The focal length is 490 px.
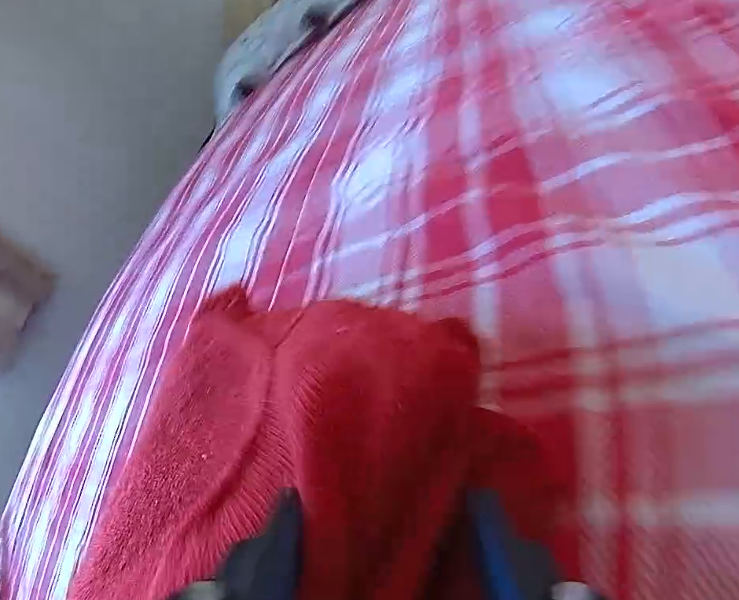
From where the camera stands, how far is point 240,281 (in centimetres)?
39.2

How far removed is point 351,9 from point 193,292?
99.6cm

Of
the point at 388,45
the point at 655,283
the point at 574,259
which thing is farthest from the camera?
the point at 388,45

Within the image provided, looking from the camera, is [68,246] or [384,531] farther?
[68,246]

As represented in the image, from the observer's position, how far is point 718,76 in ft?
0.600

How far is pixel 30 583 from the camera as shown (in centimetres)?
37.7

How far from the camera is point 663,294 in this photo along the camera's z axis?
0.139 meters

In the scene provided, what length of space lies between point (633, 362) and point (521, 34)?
13.21 inches

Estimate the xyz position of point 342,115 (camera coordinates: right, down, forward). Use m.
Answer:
(-0.031, -0.205, 0.509)

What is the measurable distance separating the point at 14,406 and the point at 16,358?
16.3 cm

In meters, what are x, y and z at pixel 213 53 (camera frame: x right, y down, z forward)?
(-0.621, -1.013, 1.695)

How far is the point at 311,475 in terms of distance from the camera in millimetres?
111

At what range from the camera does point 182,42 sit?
1.670 meters

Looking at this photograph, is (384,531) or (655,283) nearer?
(384,531)

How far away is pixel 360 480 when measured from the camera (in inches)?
4.46

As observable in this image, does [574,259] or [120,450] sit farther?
[120,450]

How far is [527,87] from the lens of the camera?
0.286 meters

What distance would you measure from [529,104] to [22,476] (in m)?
0.899

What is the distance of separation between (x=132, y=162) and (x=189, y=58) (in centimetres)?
50.0

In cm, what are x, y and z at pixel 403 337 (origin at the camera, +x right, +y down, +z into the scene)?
(1.0, 1.1, 13.8)

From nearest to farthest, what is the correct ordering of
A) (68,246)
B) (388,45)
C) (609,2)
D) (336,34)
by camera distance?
(609,2), (388,45), (336,34), (68,246)

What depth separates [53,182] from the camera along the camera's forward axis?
1.549 meters

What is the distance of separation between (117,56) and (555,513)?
2.333 metres
